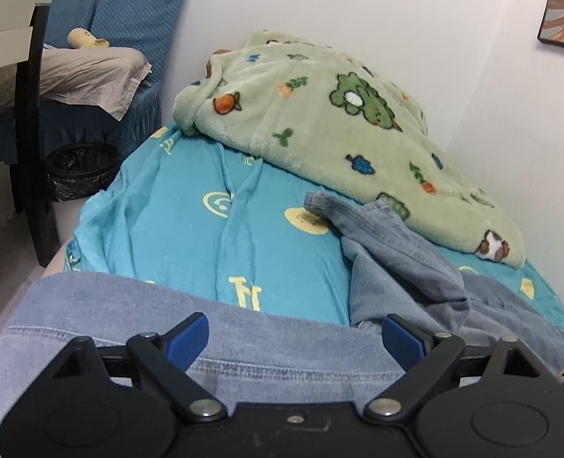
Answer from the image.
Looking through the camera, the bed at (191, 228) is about 347mm away.
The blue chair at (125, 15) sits 767mm from the camera.
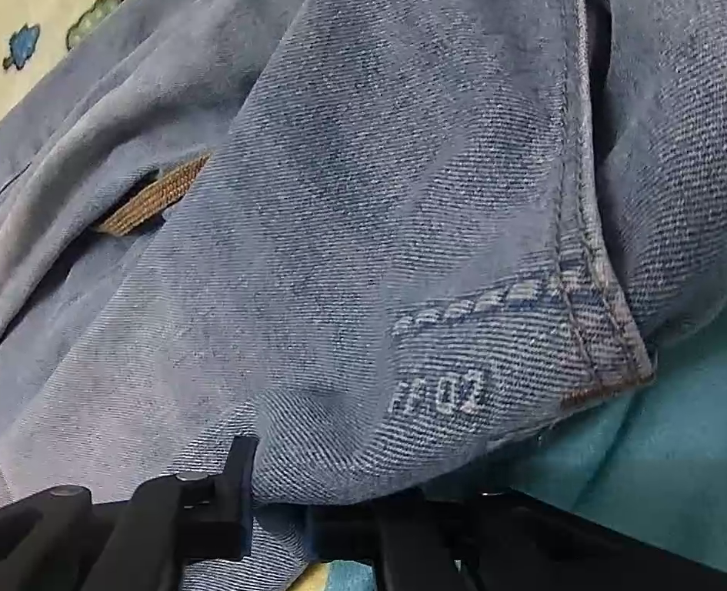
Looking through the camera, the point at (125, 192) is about 235mm away.
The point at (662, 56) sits 86mm from the camera.
